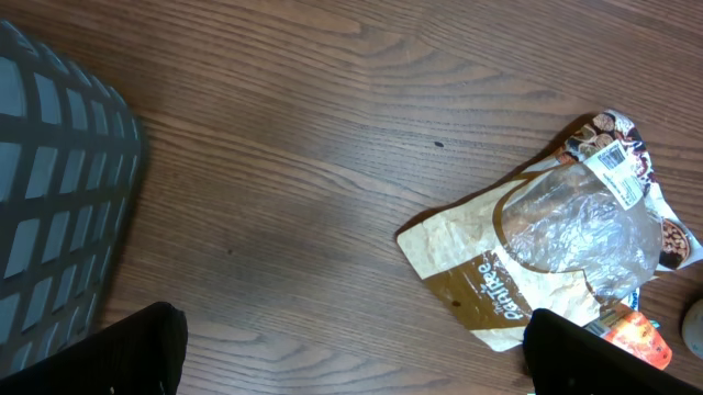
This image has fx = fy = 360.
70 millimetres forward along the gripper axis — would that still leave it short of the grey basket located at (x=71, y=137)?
Yes.

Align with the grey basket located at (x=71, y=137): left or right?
left

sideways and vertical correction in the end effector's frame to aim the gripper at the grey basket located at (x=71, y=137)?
Left 143 millimetres, up 21 millimetres.

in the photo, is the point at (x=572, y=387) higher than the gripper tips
No.

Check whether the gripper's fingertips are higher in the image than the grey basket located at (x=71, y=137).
No.

